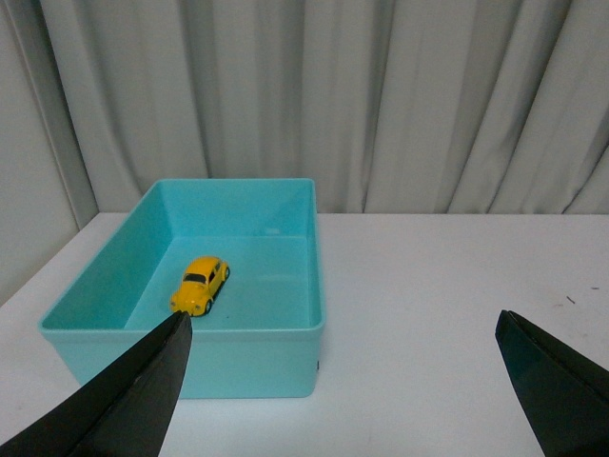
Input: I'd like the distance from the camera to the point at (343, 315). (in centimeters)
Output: About 46.8 cm.
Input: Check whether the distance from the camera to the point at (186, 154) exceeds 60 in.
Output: No.
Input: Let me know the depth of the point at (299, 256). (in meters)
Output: About 0.573 m.
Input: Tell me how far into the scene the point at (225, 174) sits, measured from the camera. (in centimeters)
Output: About 63.2 cm.
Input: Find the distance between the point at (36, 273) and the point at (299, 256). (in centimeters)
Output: About 38.1 cm.
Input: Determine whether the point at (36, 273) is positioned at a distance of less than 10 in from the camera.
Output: No.
